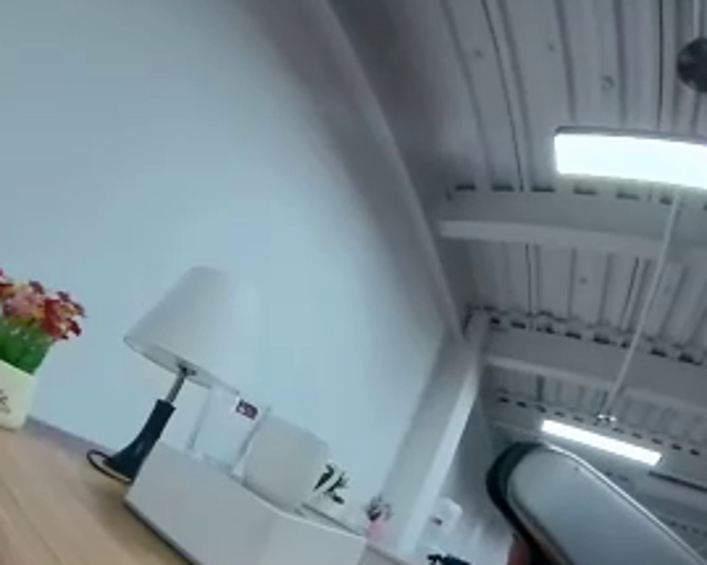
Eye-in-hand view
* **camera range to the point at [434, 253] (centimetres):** 251
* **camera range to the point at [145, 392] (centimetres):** 109
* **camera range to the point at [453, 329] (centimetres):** 307
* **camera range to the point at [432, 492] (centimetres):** 253
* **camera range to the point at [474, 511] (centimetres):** 326
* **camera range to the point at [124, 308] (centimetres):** 104
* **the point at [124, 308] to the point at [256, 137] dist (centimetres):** 80
